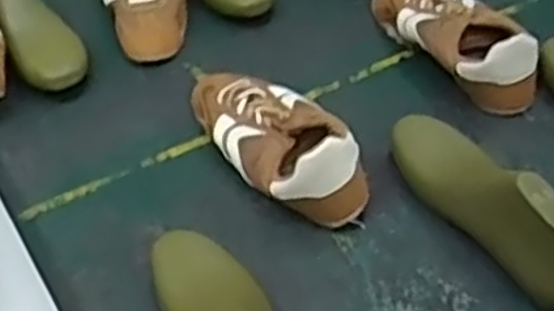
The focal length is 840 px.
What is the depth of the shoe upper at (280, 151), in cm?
84.6
